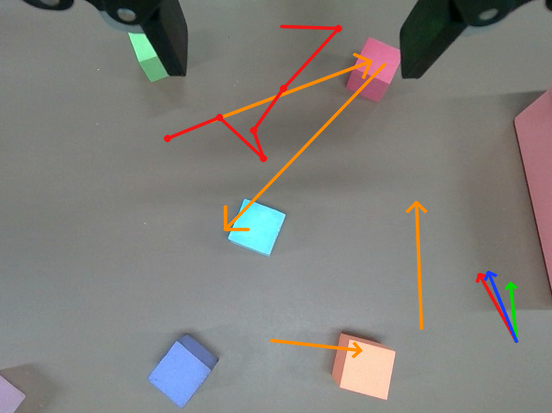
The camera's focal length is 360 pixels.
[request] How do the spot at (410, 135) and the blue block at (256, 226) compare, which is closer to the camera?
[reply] the blue block at (256, 226)
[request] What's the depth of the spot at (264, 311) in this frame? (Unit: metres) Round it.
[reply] 0.53 m
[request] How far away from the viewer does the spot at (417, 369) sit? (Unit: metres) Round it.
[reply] 0.51 m
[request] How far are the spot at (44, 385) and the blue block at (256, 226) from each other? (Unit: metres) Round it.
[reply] 0.38 m
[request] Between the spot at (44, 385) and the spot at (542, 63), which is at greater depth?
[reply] the spot at (542, 63)
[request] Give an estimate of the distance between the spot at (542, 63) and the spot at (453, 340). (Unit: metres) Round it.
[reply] 0.48 m
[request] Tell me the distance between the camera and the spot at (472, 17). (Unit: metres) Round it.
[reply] 0.11 m
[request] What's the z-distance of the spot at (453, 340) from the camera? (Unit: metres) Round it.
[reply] 0.52 m
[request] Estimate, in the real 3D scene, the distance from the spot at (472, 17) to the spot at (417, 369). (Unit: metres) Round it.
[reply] 0.52 m
